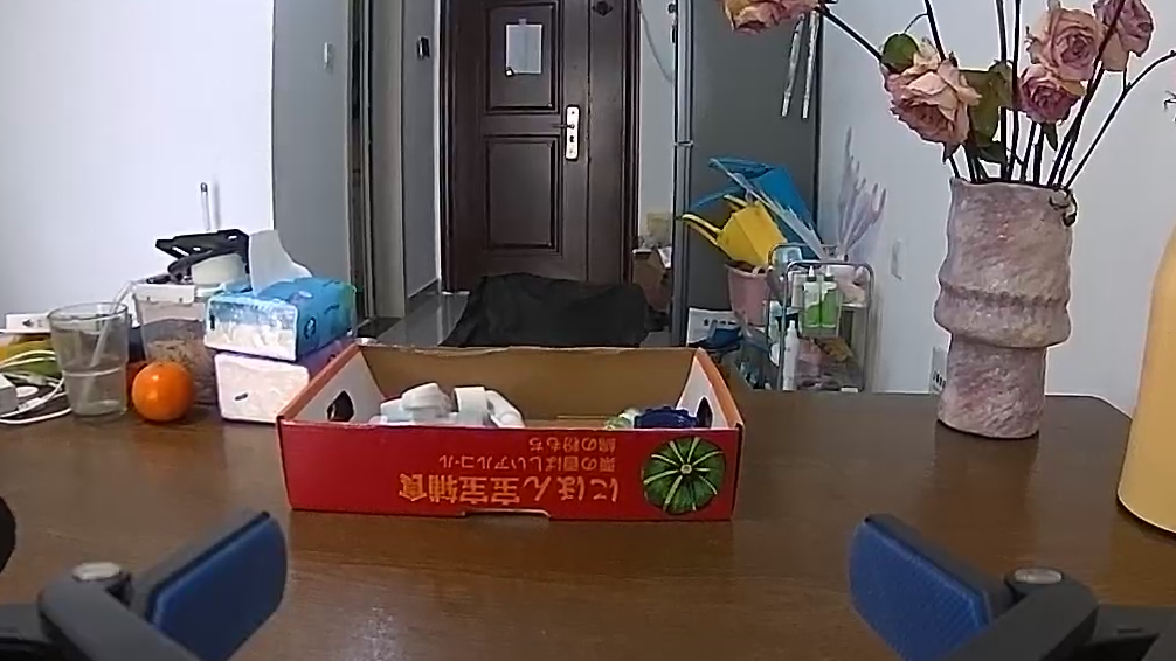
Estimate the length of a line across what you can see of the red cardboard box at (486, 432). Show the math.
Actual span ≈ 32.6 cm
Opposite edges: (276, 429), (743, 436)
Apparent span = sqrt((743 - 276)^2 + (436 - 429)^2) = 467 px
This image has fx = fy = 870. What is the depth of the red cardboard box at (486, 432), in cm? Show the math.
Depth = focal length * actual span / apparent span = 870 * 32.6 / 467 = 60.7 cm
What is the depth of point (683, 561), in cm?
54.5
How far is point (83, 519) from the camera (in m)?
0.56
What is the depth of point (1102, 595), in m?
0.46
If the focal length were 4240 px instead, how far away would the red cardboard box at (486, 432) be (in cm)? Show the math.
Depth = focal length * actual span / apparent span = 4240 * 32.6 / 467 = 296.0 cm
